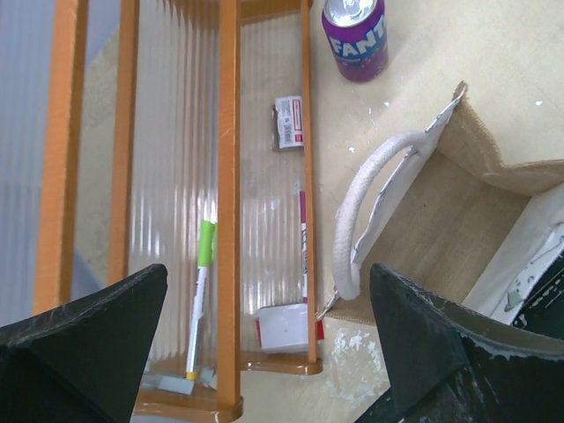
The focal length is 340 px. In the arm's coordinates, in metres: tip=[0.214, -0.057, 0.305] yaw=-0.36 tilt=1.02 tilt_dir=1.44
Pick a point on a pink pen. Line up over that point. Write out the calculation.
Pink pen: at (302, 239)
Spot straight below the gripper: (359, 267)
Offset right in the picture ≈ -0.068 m
Offset up in the picture ≈ 0.036 m
Picture right, in the arm's axes = (cos(yaw), sin(yaw)) = (cos(-0.36), sin(-0.36)) = (0.936, -0.352)
Picture up, in the arm's axes = (-sin(yaw), cos(yaw)) = (0.352, 0.936)
Move = offset right · picture right + offset up · picture up = -0.068 · (0.936, -0.352) + 0.036 · (0.352, 0.936) = (-0.051, 0.058) m
Goal = tip + move = (0.214, -0.057) + (-0.051, 0.058) = (0.163, 0.001) m
Distance to move = √((-0.051)² + 0.058²) = 0.077 m
Lined up before the move (within 0.02 m)? 0.077 ≥ 0.02, so no
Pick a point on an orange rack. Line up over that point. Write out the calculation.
Orange rack: at (230, 176)
Spot straight below the gripper: (359, 267)
Offset right in the picture ≈ -0.091 m
Offset up in the picture ≈ 0.082 m
Picture right, in the arm's axes = (cos(yaw), sin(yaw)) = (cos(-0.36), sin(-0.36)) = (0.936, -0.352)
Picture up, in the arm's axes = (-sin(yaw), cos(yaw)) = (0.352, 0.936)
Move = offset right · picture right + offset up · picture up = -0.091 · (0.936, -0.352) + 0.082 · (0.352, 0.936) = (-0.056, 0.109) m
Goal = tip + move = (0.214, -0.057) + (-0.056, 0.109) = (0.158, 0.052) m
Distance to move = √((-0.056)² + 0.109²) = 0.123 m
Lined up before the move (within 0.02 m)? 0.123 ≥ 0.02, so no
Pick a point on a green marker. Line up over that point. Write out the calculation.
Green marker: at (201, 292)
Spot straight below the gripper: (359, 267)
Offset right in the picture ≈ -0.116 m
Offset up in the picture ≈ -0.020 m
Picture right, in the arm's axes = (cos(yaw), sin(yaw)) = (cos(-0.36), sin(-0.36)) = (0.936, -0.352)
Picture up, in the arm's axes = (-sin(yaw), cos(yaw)) = (0.352, 0.936)
Move = offset right · picture right + offset up · picture up = -0.116 · (0.936, -0.352) + (-0.020) · (0.352, 0.936) = (-0.116, 0.022) m
Goal = tip + move = (0.214, -0.057) + (-0.116, 0.022) = (0.098, -0.035) m
Distance to move = √((-0.116)² + 0.022²) = 0.118 m
Lined up before the move (within 0.02 m)? 0.118 ≥ 0.02, so no
